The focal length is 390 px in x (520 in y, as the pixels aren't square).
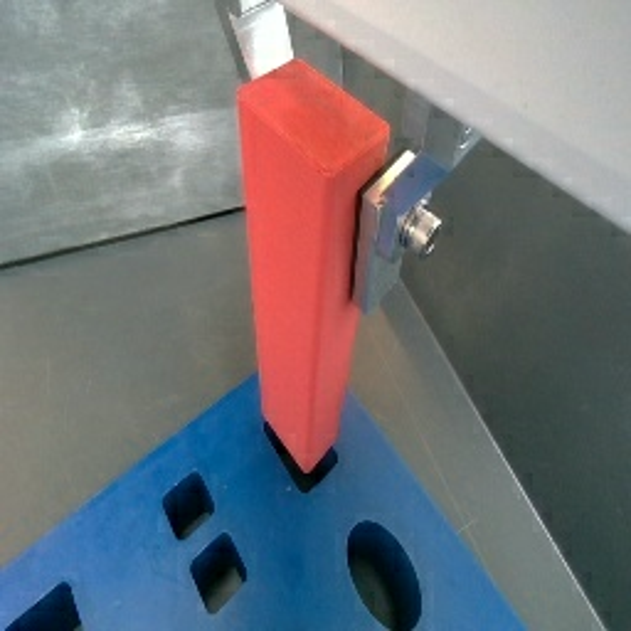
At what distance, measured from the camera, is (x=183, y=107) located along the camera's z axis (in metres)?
0.392

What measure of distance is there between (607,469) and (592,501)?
0.020m

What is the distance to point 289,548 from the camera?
20.5cm

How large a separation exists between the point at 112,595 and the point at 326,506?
0.371 feet

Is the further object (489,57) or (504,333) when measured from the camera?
(504,333)

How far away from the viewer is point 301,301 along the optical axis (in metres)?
0.139

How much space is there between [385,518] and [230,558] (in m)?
0.095

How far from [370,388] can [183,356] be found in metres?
0.157

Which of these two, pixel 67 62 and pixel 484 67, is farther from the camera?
pixel 67 62

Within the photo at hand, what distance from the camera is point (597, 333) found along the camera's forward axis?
23.9 centimetres

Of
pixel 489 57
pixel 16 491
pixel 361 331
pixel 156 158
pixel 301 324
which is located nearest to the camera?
pixel 489 57

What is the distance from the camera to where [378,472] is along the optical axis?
0.754 ft

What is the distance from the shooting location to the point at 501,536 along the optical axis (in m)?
0.266

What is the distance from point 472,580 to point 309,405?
0.118 metres

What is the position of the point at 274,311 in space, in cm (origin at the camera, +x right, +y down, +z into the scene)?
(-1.4, -0.1, 15.8)

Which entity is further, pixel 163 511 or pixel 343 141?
pixel 163 511

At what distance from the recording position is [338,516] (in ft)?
0.706

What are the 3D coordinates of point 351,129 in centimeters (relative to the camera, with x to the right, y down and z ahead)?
(1.2, -3.9, 10.8)

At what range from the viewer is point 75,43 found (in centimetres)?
36.0

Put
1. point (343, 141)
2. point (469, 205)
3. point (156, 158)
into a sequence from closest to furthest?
point (343, 141)
point (469, 205)
point (156, 158)

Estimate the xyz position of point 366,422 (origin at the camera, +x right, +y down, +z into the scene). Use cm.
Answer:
(3.7, 5.1, 24.6)

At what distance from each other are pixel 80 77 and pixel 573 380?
455mm

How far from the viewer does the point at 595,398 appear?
242mm
